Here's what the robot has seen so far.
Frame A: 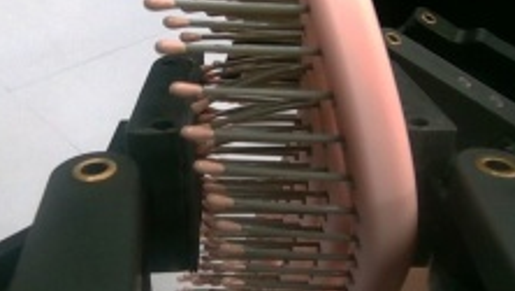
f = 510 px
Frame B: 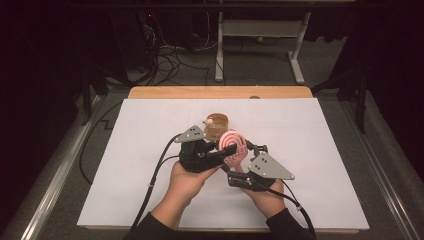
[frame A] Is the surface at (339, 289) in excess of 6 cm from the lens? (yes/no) yes
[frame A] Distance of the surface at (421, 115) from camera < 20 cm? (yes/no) yes
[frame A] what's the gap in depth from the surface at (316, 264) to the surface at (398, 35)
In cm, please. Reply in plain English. Along the depth axis, the surface at (398, 35) lies beyond the surface at (316, 264) by 6.0 cm.
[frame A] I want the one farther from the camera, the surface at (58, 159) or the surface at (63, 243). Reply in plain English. Of the surface at (58, 159) and the surface at (63, 243), the one with the larger depth is the surface at (58, 159).
